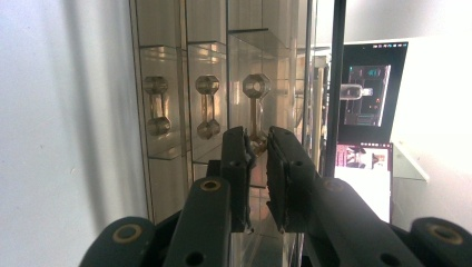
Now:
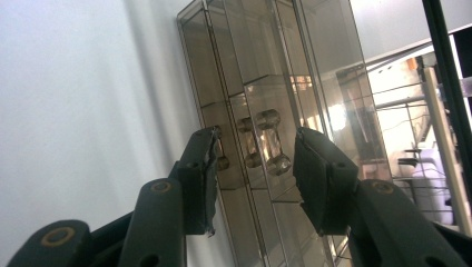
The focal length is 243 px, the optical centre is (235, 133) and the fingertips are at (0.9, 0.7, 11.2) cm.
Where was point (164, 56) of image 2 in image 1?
out of view
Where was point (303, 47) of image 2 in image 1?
[307, 9]
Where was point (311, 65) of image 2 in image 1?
[310, 33]
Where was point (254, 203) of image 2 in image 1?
[192, 178]
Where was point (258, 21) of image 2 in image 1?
out of view
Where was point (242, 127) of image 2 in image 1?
[202, 87]
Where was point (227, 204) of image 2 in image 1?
[154, 175]
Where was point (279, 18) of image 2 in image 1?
out of view
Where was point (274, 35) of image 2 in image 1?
out of view
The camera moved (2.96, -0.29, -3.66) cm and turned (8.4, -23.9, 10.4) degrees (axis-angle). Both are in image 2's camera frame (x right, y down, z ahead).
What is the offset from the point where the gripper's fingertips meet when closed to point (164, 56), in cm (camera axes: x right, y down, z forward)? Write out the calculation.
In image 1: out of view, so can't triangulate
Estimated depth ~ 19.3 cm
Right of the camera = (x - centre x) * depth / focal length = (164 - 235) * 19.3 / 243 = -5.6 cm
Down from the camera = (y - centre y) * depth / focal length = (56 - 133) * 19.3 / 243 = -6.1 cm
From the fingertips = (right, down, depth) - fingertips = (-5.6, -6.1, 19.3) - (0.9, 0.7, 11.2) = (-6.5, -6.8, 8.1) cm
If I closed now, would that point be between the fingertips? no
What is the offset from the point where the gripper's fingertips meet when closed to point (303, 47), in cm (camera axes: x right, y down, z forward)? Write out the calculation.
In image 1: (307, 9)
Lens distortion: small
Corrected for the turn = (307, 9) rotated by (-8.4, 23.9, -10.4) degrees = (403, 8)
Shift in x = 403 - 303 = 100 px
Pixels from centre = 403 - 235 = 168 px
Depth = (focal length * move right - pixels from centre * move ahead) / shift = (243 * 2.96 - 168 * (-3.66)) / 100 = (719.28 - (-614.88)) / 100 = 1334.16 / 100 = 13.3 cm
Right of the camera = (x - centre x) * depth / focal length = (303 - 235) * 13.3 / 243 = 3.7 cm
Down from the camera = (y - centre y) * depth / focal length = (47 - 133) * 13.3 / 243 = -4.7 cm
From the fingertips = (right, down, depth) - fingertips = (3.7, -4.7, 13.3) - (0.9, 0.7, 11.2) = (2.8, -5.4, 2.1) cm
If I closed now, would that point be between the fingertips? no
